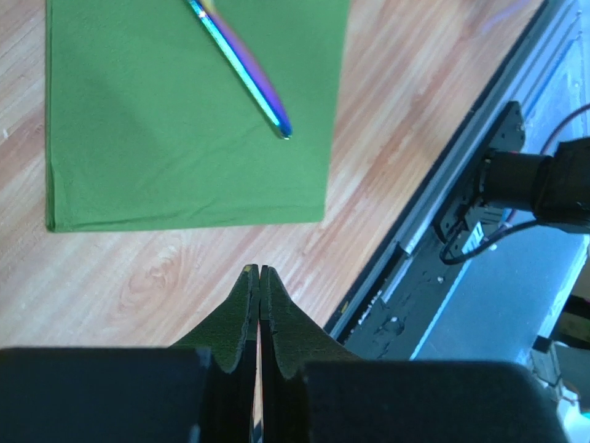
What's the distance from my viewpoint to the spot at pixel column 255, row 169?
approx. 27.1 centimetres
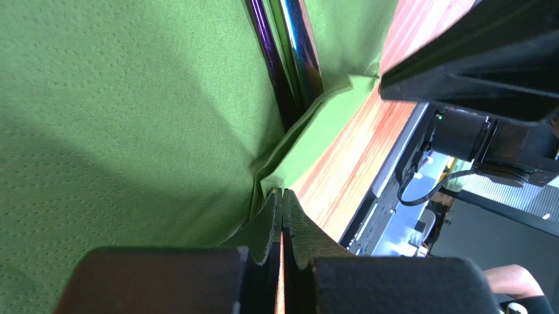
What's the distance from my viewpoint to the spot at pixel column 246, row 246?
approx. 7.7 centimetres
